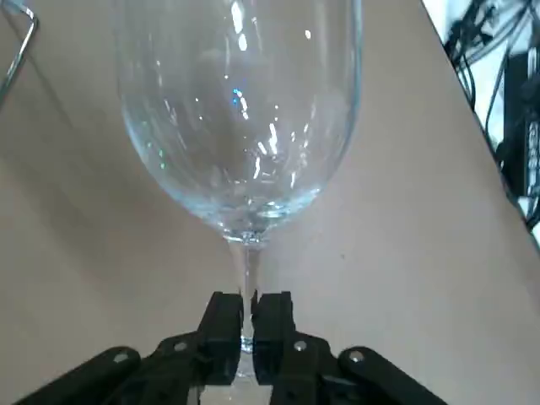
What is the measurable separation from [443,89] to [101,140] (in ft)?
1.427

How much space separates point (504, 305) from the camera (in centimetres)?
45.2

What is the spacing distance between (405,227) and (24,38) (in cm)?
52.6

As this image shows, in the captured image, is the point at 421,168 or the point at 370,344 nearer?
the point at 421,168

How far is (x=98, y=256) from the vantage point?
0.423 m

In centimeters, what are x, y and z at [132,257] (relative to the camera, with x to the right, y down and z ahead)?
(-18.3, 6.8, 42.5)

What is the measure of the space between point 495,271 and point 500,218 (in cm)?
7.4

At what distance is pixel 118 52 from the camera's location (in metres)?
0.384

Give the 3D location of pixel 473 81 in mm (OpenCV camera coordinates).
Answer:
(256, -159, 411)

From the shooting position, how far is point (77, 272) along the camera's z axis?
425 millimetres

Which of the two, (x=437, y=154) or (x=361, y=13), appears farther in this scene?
(x=437, y=154)

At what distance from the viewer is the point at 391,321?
1.474 feet

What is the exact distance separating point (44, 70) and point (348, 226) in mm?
423

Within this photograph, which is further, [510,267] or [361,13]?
[510,267]

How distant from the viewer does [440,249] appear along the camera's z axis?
0.439 metres

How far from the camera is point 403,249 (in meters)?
0.437

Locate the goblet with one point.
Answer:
[240,127]

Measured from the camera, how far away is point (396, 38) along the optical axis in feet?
1.315
